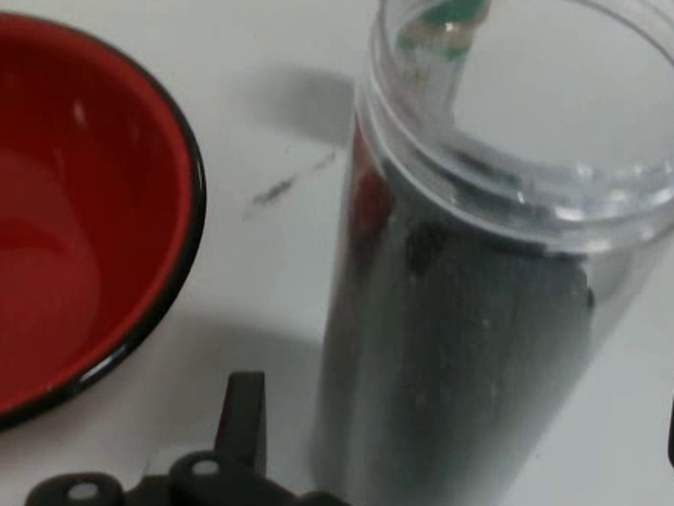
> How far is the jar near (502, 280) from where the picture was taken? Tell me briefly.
The camera is separated from the jar near (502, 280) by 6.5in.
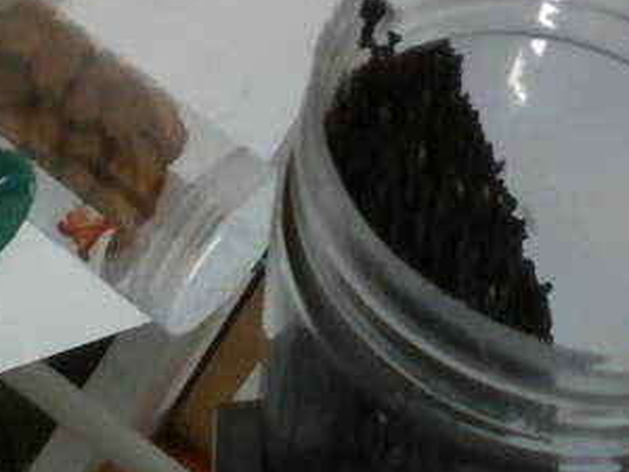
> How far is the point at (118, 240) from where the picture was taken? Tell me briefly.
The camera is separated from the point at (118, 240) by 15.7in.
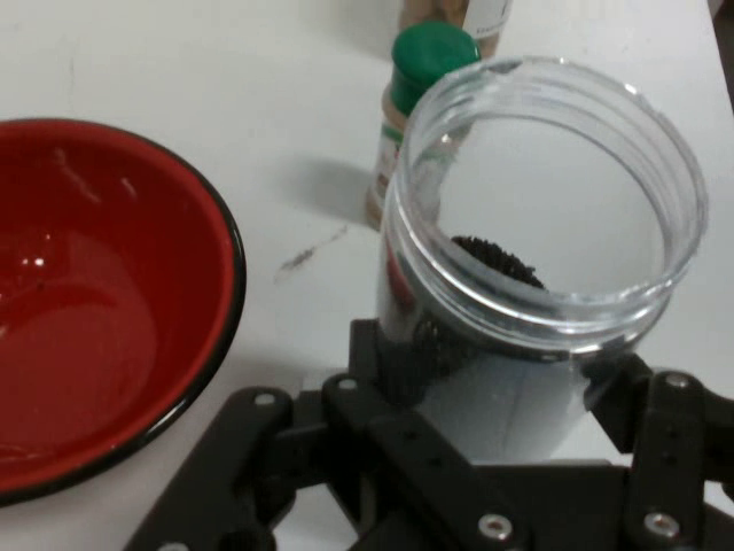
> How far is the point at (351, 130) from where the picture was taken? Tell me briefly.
The camera is separated from the point at (351, 130) by 15.2in.
